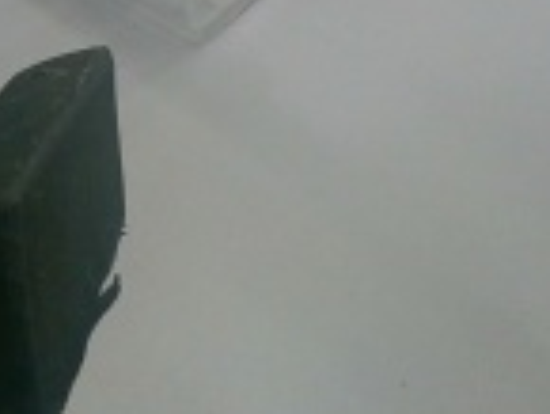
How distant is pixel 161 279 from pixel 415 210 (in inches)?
3.11

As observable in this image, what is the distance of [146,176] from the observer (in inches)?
10.64

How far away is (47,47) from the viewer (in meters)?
0.307

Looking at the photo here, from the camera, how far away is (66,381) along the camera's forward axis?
0.085m

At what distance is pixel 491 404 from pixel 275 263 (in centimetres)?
7.2

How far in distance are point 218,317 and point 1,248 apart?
0.170 meters

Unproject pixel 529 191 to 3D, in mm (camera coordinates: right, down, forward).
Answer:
(78, -5, 253)

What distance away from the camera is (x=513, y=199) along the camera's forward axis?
0.253 metres

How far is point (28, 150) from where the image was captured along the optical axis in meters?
0.080

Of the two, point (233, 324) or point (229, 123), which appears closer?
point (233, 324)

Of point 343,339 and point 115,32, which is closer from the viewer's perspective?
point 343,339

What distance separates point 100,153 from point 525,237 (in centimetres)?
17.7

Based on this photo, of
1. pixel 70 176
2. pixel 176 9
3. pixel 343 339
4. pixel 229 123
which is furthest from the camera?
pixel 176 9

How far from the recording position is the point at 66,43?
0.308 m

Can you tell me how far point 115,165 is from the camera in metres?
0.102

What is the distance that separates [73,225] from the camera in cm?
8.6

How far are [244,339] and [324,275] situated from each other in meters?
0.030

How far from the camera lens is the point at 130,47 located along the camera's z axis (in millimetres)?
303

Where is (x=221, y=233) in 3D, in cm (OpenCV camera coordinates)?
(-1.6, 0.8, 25.5)

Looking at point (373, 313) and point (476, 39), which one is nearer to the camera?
point (373, 313)

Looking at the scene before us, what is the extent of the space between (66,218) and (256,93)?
0.205 m

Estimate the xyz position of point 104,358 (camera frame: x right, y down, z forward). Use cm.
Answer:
(-4.7, 4.1, 23.6)

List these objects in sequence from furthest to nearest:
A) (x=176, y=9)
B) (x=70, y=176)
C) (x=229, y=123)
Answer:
(x=176, y=9)
(x=229, y=123)
(x=70, y=176)
